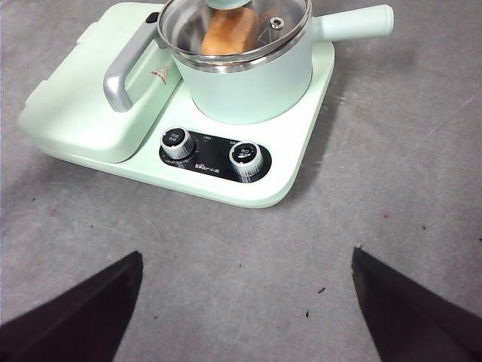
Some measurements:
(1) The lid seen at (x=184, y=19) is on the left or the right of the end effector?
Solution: left
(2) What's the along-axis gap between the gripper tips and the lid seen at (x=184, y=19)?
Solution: roughly 30.5 centimetres
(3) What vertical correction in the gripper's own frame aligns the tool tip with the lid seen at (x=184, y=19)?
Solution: 10.1 centimetres up
